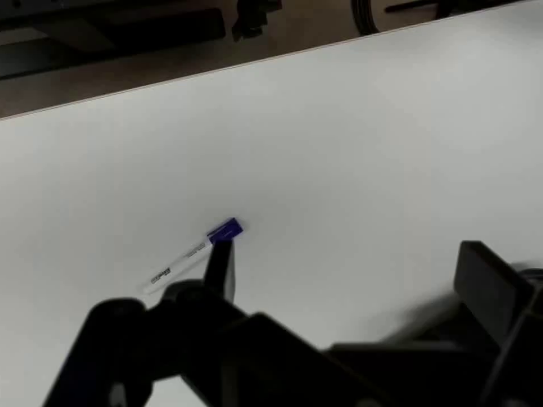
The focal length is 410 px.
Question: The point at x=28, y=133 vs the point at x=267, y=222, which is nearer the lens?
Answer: It looks like the point at x=28, y=133 is nearer.

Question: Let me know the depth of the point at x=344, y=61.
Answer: It's 462mm away.

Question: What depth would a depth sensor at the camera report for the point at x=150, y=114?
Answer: 435mm from the camera.

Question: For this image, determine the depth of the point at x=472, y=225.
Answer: The depth is 549mm.

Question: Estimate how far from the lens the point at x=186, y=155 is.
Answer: Approximately 453mm.

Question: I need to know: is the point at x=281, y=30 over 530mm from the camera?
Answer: Yes.

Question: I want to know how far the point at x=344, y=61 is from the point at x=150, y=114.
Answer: Straight line: 219mm.

